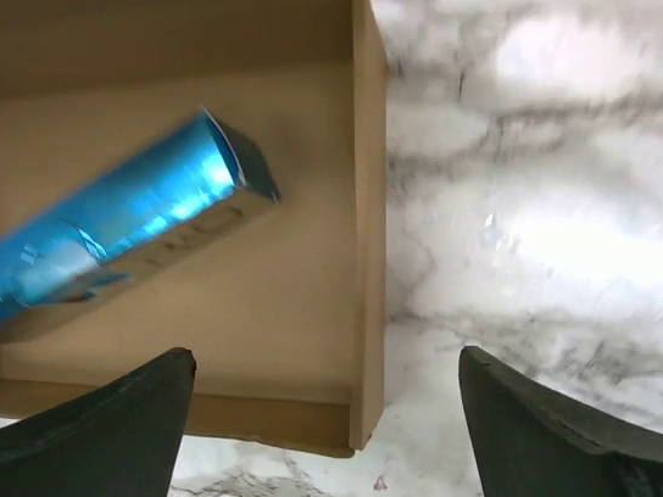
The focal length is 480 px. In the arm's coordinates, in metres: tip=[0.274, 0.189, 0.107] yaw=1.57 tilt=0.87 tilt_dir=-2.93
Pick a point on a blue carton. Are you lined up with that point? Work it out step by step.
Blue carton: pixel (195, 185)
Going straight down, the gripper lands at: (356, 340)
Error right in the image ≈ -0.073 m
Error up in the image ≈ 0.067 m
Image right, in the arm's axes = (cos(yaw), sin(yaw)) = (cos(1.57), sin(1.57)) = (0.001, 1.000)
Image up, in the arm's axes = (-sin(yaw), cos(yaw)) = (-1.000, 0.001)
Move = error right · image right + error up · image up = -0.073 · (0.001, 1.000) + 0.067 · (-1.000, 0.001) = (-0.067, -0.073) m
Goal = tip + move = (0.274, 0.189) + (-0.067, -0.073) = (0.207, 0.116) m
Length of the move = √((-0.067)² + (-0.073)²) = 0.099 m
Lined up (within 0.02 m)? 0.099 ≥ 0.02, so no
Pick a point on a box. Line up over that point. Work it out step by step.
Box: pixel (65, 84)
Going straight down, the gripper lands at: (356, 340)
Error right in the image ≈ -0.182 m
Error up in the image ≈ 0.141 m
Image right, in the arm's axes = (cos(yaw), sin(yaw)) = (cos(1.57), sin(1.57)) = (0.001, 1.000)
Image up, in the arm's axes = (-sin(yaw), cos(yaw)) = (-1.000, 0.001)
Move = error right · image right + error up · image up = -0.182 · (0.001, 1.000) + 0.141 · (-1.000, 0.001) = (-0.141, -0.182) m
Goal = tip + move = (0.274, 0.189) + (-0.141, -0.182) = (0.133, 0.007) m
Length of the move = √((-0.141)² + (-0.182)²) = 0.230 m
Lined up to begin with (within 0.02 m)? 0.230 ≥ 0.02, so no
